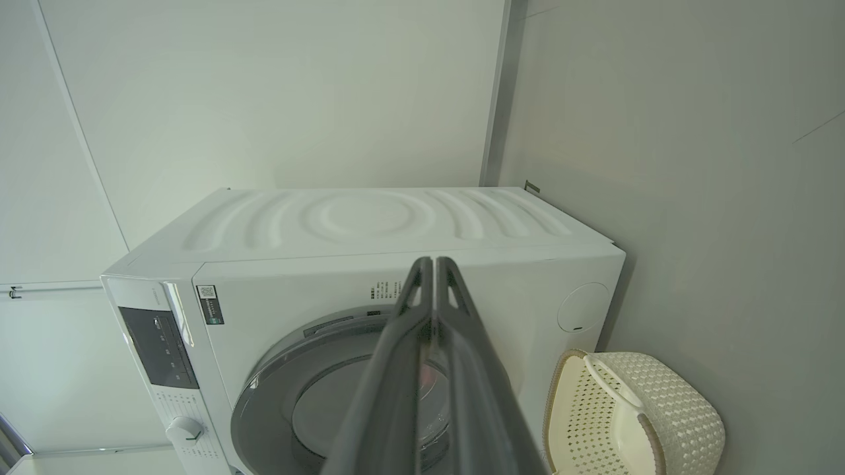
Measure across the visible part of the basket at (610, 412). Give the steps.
True size ≈ 24.5 cm
Edge pixels: (546, 412), (716, 412)
Size in pixels = 716 − 546 = 170 px
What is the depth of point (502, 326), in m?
0.524
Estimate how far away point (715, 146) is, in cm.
42.4
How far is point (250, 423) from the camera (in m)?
0.470
